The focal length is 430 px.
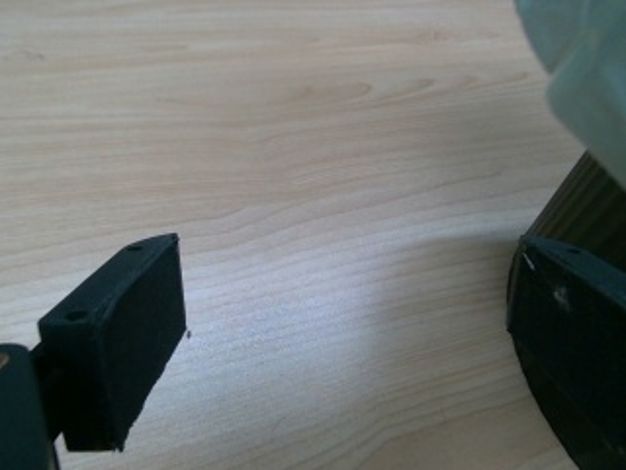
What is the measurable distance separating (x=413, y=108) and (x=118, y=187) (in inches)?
7.51

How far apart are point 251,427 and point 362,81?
0.774 feet

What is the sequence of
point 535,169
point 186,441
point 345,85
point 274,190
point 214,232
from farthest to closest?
point 345,85
point 535,169
point 274,190
point 214,232
point 186,441

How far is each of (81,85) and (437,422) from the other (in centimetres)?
26.8

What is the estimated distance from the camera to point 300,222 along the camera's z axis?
0.703 ft

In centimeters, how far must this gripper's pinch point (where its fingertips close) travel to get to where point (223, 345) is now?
8.1

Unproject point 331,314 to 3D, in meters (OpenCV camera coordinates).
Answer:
(0.008, 0.035, 0.186)

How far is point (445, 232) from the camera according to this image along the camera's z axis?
0.223 metres

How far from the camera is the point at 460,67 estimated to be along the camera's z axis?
325 millimetres

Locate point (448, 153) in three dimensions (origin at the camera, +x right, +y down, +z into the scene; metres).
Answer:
(0.083, -0.050, 0.262)

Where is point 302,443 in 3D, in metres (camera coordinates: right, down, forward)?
(-0.004, 0.075, 0.153)

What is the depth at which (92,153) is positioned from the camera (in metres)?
0.224

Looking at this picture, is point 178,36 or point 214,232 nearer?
point 214,232

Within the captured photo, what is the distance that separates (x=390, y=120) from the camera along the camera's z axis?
10.79 inches

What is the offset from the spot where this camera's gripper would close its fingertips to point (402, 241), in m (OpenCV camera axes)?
(0.038, -0.004, 0.102)

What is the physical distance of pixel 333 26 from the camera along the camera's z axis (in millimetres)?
340

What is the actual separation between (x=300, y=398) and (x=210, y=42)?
25.6 centimetres

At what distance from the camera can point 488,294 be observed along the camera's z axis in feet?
0.665

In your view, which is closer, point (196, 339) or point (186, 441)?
point (186, 441)

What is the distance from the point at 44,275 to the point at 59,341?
0.450 feet

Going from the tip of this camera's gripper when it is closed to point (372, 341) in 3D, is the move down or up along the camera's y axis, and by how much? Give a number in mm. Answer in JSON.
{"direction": "down", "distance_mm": 37}

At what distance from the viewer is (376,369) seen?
173mm

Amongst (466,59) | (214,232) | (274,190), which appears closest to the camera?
(214,232)

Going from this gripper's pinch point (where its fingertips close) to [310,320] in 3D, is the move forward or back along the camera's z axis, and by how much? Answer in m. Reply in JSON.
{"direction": "forward", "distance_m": 0.069}

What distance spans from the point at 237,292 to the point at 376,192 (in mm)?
96

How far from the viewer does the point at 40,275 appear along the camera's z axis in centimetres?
17.8

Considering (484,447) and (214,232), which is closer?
(484,447)
